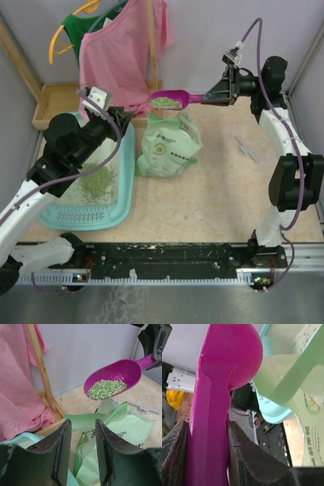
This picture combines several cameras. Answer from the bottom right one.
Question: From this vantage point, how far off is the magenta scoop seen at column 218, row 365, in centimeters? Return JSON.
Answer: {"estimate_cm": 15.1}

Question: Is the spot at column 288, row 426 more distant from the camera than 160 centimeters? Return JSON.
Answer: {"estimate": false}

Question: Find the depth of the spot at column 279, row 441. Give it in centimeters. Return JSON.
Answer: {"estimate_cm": 69.4}

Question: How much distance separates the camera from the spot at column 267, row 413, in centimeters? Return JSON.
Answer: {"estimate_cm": 59.0}

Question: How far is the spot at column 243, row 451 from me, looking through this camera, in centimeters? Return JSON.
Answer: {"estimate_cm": 9.5}

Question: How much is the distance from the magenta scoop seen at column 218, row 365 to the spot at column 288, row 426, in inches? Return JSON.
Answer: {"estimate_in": 21.6}

